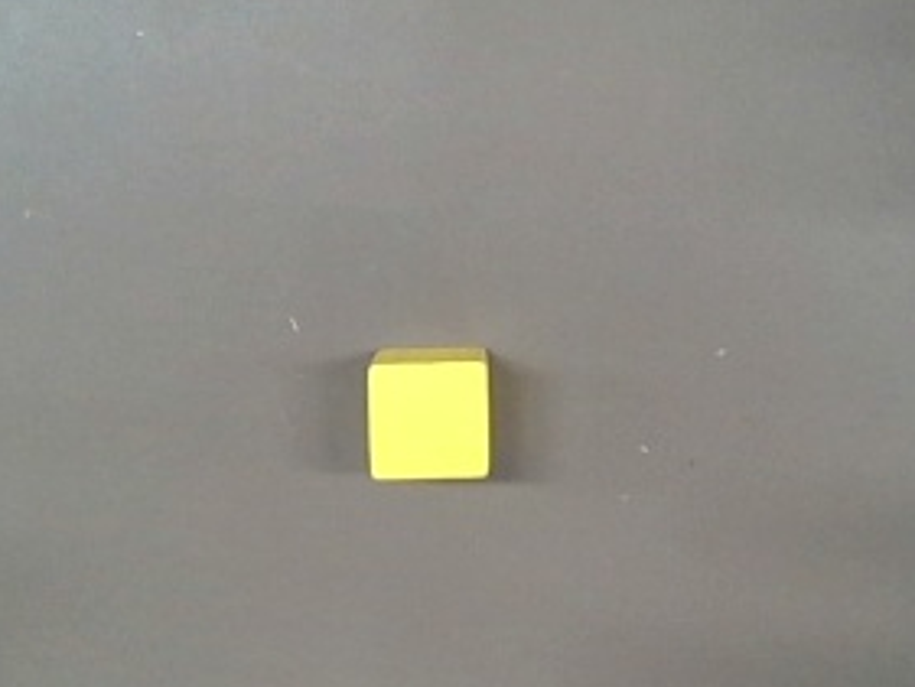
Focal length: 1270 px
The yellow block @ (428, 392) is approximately 50 mm in width.
